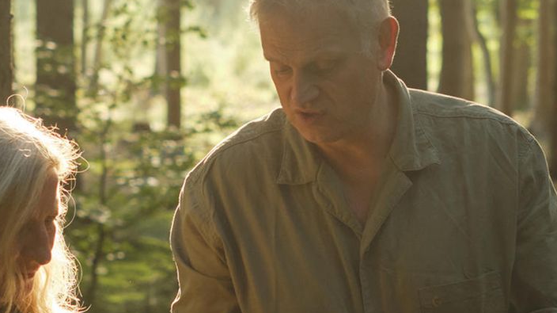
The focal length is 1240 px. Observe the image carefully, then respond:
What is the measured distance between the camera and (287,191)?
290cm

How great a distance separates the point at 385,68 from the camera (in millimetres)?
2959

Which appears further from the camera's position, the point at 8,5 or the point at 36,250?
the point at 8,5

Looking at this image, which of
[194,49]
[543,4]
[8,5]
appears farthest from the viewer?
[194,49]

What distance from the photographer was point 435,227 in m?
2.80

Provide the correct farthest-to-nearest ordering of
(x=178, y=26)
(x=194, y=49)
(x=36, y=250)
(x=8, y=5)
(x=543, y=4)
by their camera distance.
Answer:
(x=194, y=49) → (x=543, y=4) → (x=178, y=26) → (x=8, y=5) → (x=36, y=250)

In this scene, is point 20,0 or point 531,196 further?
point 20,0

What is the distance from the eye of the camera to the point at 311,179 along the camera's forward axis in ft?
9.39

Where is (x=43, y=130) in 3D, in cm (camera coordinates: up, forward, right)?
(6, 301, -56)

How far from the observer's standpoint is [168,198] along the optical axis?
932 centimetres

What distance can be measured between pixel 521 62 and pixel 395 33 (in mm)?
39900

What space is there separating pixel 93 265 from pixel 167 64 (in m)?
23.5

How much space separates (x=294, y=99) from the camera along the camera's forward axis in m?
2.80

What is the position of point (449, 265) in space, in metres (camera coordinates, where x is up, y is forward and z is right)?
(-0.24, 2.76, 0.38)

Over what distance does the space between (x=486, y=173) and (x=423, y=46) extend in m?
4.93

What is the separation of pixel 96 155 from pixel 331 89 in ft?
24.2

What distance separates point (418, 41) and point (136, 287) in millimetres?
4669

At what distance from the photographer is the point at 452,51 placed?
11909mm

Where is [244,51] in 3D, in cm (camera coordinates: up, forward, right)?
(432, 5154, -138)

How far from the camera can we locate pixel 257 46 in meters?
49.6

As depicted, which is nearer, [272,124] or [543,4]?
[272,124]

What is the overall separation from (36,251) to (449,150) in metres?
0.97

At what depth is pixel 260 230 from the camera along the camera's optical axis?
2.88m
